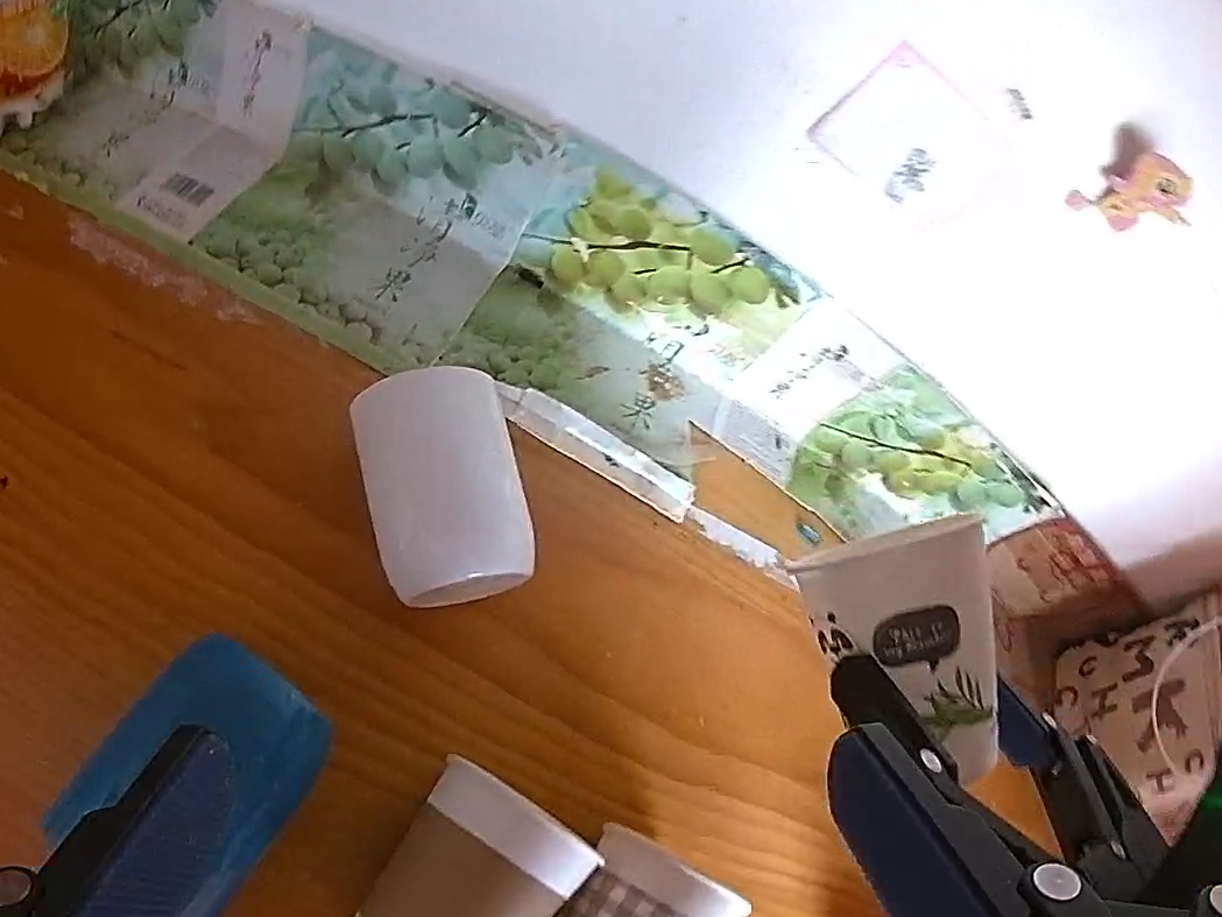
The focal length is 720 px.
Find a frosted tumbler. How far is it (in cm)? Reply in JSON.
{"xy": [449, 507], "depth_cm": 27.5}
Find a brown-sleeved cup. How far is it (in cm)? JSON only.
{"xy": [480, 869], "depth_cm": 21.9}
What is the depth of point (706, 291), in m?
0.367
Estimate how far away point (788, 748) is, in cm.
34.9
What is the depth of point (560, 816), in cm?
29.6
